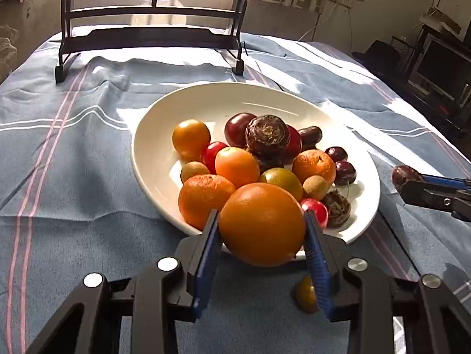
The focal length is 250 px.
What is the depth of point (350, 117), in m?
0.44
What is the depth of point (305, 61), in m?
0.66
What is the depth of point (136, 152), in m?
0.20
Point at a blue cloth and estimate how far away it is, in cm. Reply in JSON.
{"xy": [54, 225], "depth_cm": 15.0}
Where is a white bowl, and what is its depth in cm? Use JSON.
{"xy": [213, 103], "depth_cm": 31.6}
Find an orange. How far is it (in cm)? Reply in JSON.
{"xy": [260, 221], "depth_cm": 9.7}
